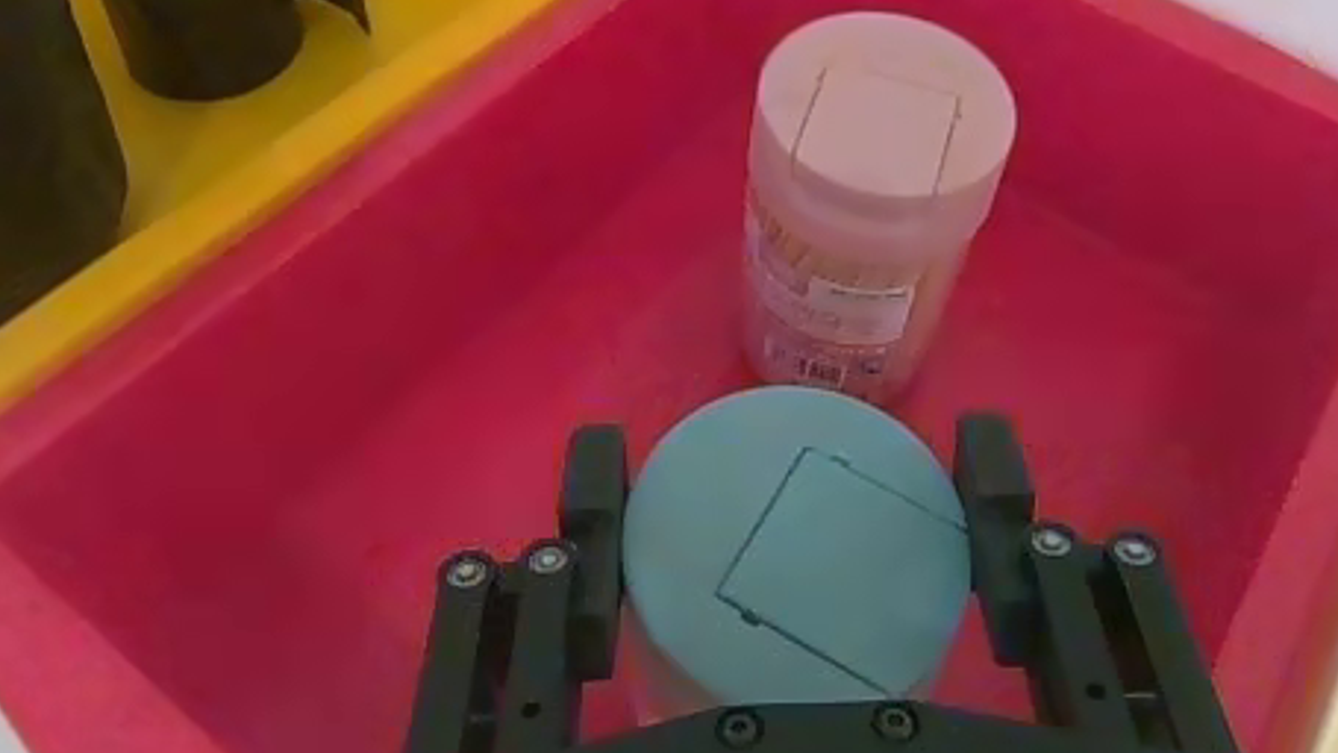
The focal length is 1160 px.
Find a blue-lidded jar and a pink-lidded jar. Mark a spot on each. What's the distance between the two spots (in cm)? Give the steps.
Blue-lidded jar: pixel (798, 545), depth ≈ 15.1 cm
Pink-lidded jar: pixel (874, 195), depth ≈ 20.6 cm
Difference in the image plane ≈ 4.9 cm
Depth difference = 20.6 − 15.1 = 5.5 cm
Straight-line distance = √(difference in the image plane² + depth difference²) = √(4.9² + 5.5²) = 7.4 cm
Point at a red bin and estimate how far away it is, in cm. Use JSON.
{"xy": [1213, 389], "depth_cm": 27.2}
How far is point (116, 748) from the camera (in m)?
0.150
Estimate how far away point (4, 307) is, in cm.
25.3
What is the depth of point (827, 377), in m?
0.251
